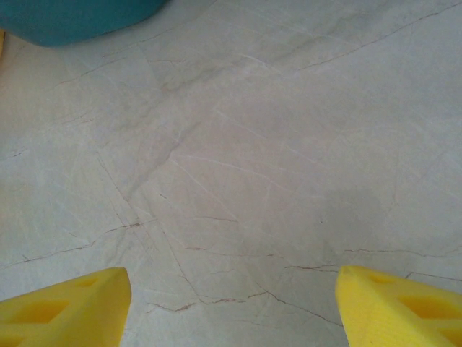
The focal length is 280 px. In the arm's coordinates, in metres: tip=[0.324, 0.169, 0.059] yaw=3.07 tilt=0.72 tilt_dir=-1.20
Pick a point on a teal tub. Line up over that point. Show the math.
Teal tub: at (72, 18)
Spot straight below the gripper: (266, 263)
Error right in the picture ~ -0.102 m
Error up in the picture ~ 0.137 m
Picture right, in the arm's axes = (cos(yaw), sin(yaw)) = (cos(3.07), sin(3.07)) = (-0.997, 0.072)
Picture up, in the arm's axes = (-sin(yaw), cos(yaw)) = (-0.072, -0.997)
Move = error right * picture right + error up * picture up = -0.102 * (-0.997, 0.072) + 0.137 * (-0.072, -0.997) = (0.092, -0.144) m
Target = tip + move = (0.324, 0.169) + (0.092, -0.144) = (0.416, 0.025) m
Distance to move = sqrt(0.092**2 + (-0.144)**2) = 0.171 m
Already lined up (within 0.02 m)? 0.171 >= 0.02, so no
